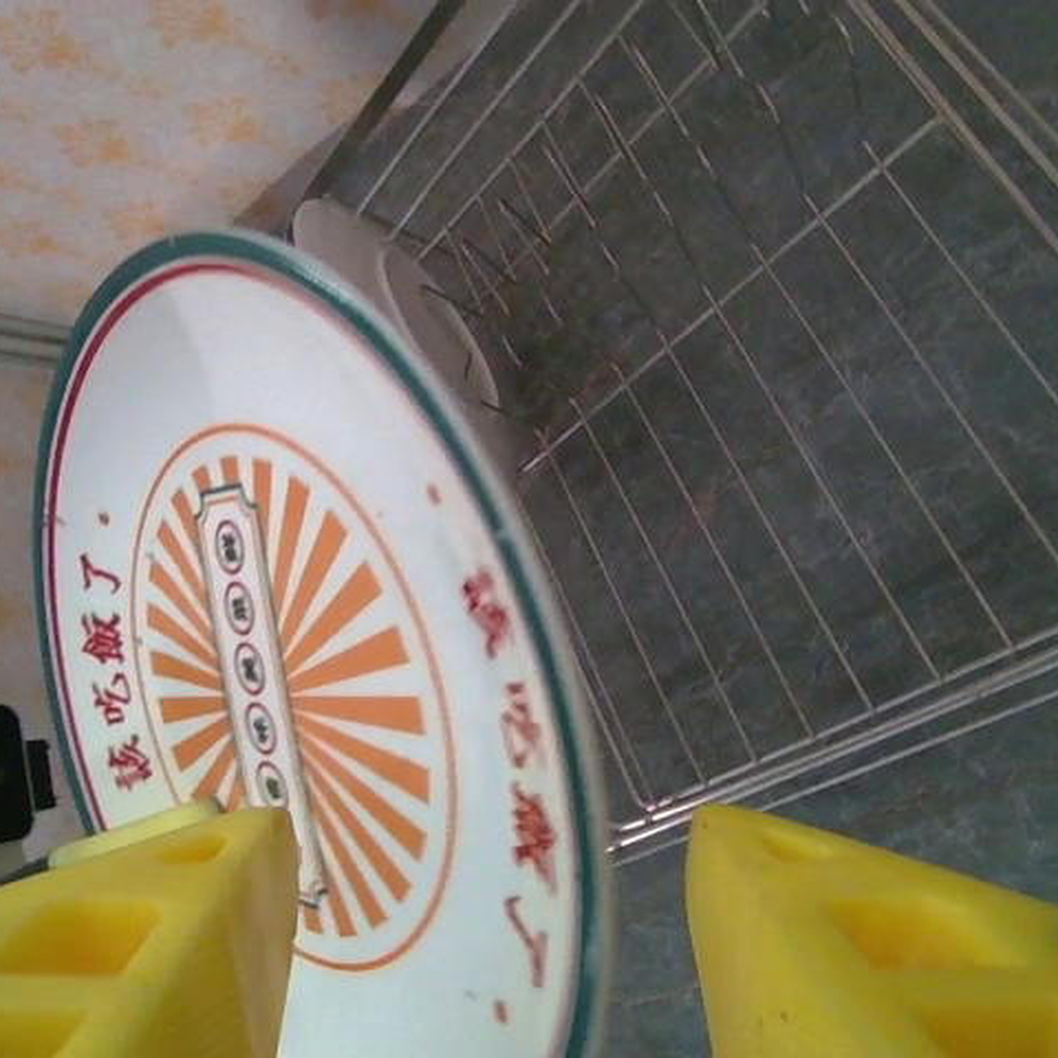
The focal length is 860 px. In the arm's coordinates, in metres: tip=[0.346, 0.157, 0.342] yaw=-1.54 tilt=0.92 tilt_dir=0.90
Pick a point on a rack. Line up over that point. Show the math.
Rack: pixel (834, 397)
Going straight down, the gripper lands at: (606, 813)
Gap right in the image ≈ -0.096 m (measured in the arm's xy plane; from this camera angle, the point appears right of the landing spot)
Gap up in the image ≈ 0.118 m
Image right, in the arm's axes = (cos(yaw), sin(yaw)) = (cos(-1.54), sin(-1.54)) = (0.031, -1.000)
Image up, in the arm's axes = (-sin(yaw), cos(yaw)) = (1.000, 0.031)
Move = gap right * image right + gap up * image up = -0.096 * (0.031, -1.000) + 0.118 * (1.000, 0.031) = (0.115, 0.100) m
New position = tip + move = (0.346, 0.157) + (0.115, 0.100) = (0.461, 0.257) m
Length of the move = sqrt(0.115^2 + 0.100^2) = 0.152 m
Lined up to begin with (within 0.02 m)? 0.152 >= 0.02, so no
